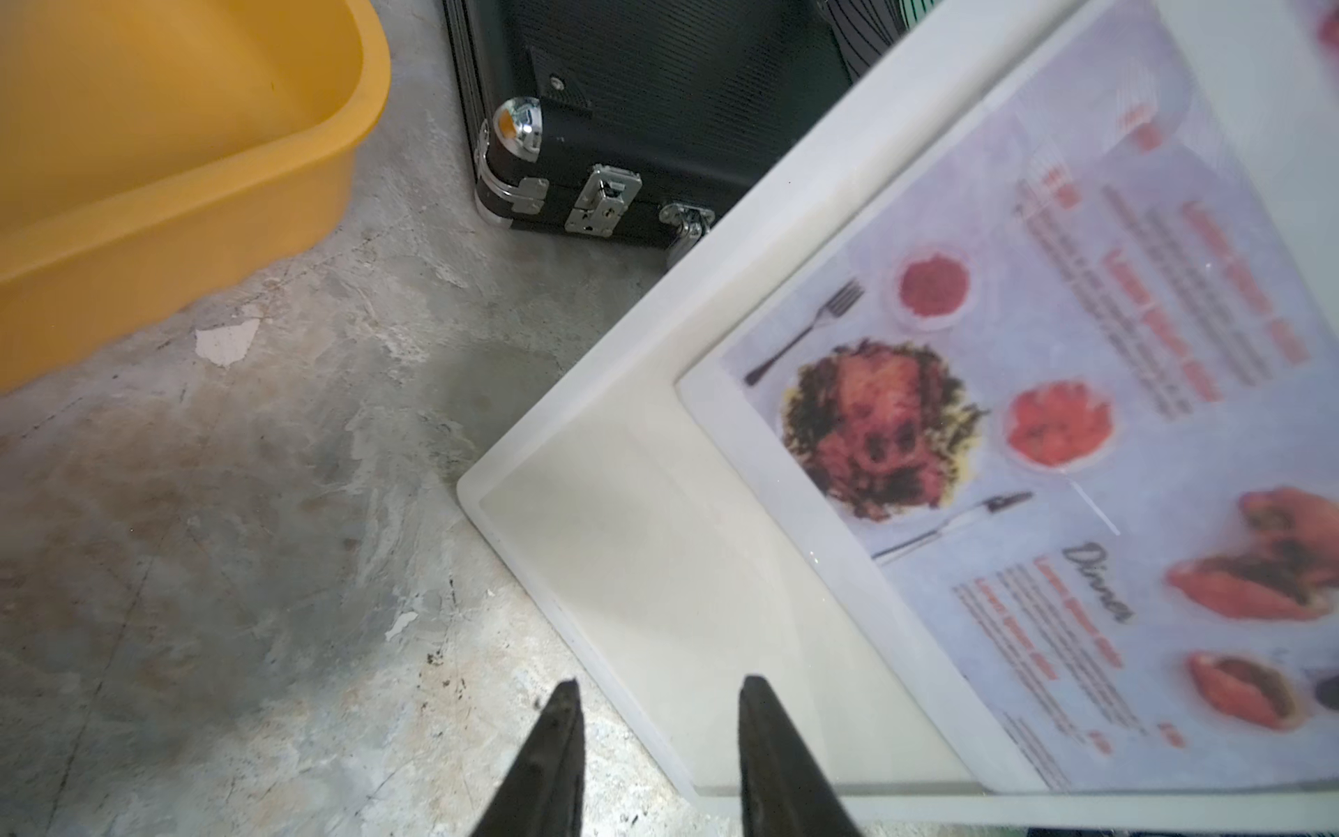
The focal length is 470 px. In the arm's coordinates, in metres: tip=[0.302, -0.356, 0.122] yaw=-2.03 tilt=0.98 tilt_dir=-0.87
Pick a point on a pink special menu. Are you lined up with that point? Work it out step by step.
Pink special menu: at (1039, 381)
Going straight down, the gripper lands at: (515, 665)
Error right in the image ≈ 0.043 m
Error up in the image ≈ 0.049 m
Image right, in the arm's axes = (cos(yaw), sin(yaw)) = (cos(-2.03), sin(-2.03)) = (-0.443, -0.896)
Image up, in the arm's axes = (-sin(yaw), cos(yaw)) = (0.896, -0.443)
Move = error right * image right + error up * image up = 0.043 * (-0.443, -0.896) + 0.049 * (0.896, -0.443) = (0.025, -0.060) m
New position = tip + move = (0.302, -0.356) + (0.025, -0.060) = (0.327, -0.416) m
Distance to move = sqrt(0.025^2 + (-0.060)^2) = 0.065 m
Lined up (within 0.02 m)? 0.065 >= 0.02, so no
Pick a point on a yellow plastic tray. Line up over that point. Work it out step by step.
Yellow plastic tray: at (188, 117)
Going straight down, the gripper lands at: (515, 665)
Error right in the image ≈ -0.147 m
Error up in the image ≈ 0.183 m
Image right, in the arm's axes = (cos(yaw), sin(yaw)) = (cos(-2.03), sin(-2.03)) = (-0.443, -0.896)
Image up, in the arm's axes = (-sin(yaw), cos(yaw)) = (0.896, -0.443)
Move = error right * image right + error up * image up = -0.147 * (-0.443, -0.896) + 0.183 * (0.896, -0.443) = (0.229, 0.051) m
New position = tip + move = (0.302, -0.356) + (0.229, 0.051) = (0.531, -0.305) m
Distance to move = sqrt(0.229^2 + 0.051^2) = 0.235 m
Lined up already (within 0.02 m)? 0.235 >= 0.02, so no
